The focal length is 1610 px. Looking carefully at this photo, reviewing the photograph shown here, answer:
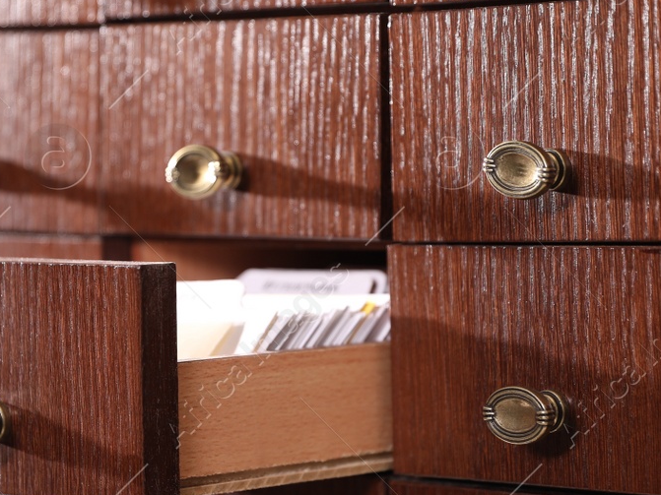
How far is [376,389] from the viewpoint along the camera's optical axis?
121 centimetres

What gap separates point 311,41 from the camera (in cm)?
123

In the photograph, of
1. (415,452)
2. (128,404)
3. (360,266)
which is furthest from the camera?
(360,266)

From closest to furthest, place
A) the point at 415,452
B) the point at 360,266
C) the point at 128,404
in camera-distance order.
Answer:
the point at 128,404 → the point at 415,452 → the point at 360,266

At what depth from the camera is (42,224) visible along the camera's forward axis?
1.35 metres

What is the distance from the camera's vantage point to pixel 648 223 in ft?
3.64

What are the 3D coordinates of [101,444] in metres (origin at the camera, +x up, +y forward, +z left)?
(-0.13, 1.02, 0.15)

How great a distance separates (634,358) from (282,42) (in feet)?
1.18

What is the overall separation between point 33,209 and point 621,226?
50cm

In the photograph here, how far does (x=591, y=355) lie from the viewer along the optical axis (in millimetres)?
1129

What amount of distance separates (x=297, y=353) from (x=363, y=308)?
112 millimetres

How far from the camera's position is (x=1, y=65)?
1365 millimetres

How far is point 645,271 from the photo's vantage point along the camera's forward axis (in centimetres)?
111

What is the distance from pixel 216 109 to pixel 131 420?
340mm

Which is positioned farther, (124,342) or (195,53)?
(195,53)

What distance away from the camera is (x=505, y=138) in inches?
45.7

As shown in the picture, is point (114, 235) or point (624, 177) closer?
point (624, 177)

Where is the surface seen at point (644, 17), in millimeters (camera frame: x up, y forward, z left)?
(154, 1110, -211)

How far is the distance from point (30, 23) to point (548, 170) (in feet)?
1.57

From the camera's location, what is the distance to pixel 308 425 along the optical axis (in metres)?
1.14

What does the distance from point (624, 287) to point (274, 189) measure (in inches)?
11.2

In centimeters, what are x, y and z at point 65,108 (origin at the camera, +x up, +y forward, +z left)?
(11, 134, 22)
